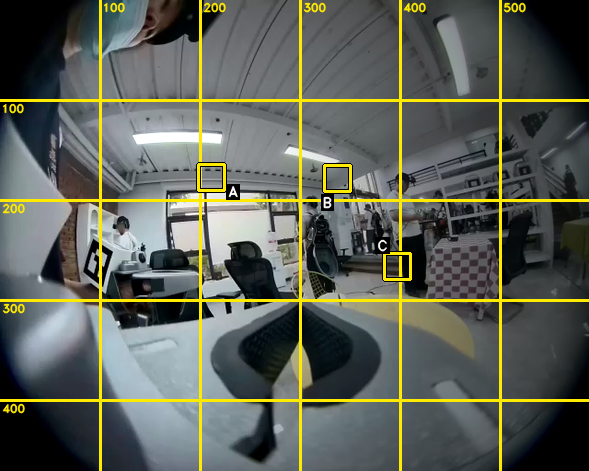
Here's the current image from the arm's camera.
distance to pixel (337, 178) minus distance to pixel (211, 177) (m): 1.55
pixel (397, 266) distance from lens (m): 2.70
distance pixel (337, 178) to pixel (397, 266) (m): 3.34
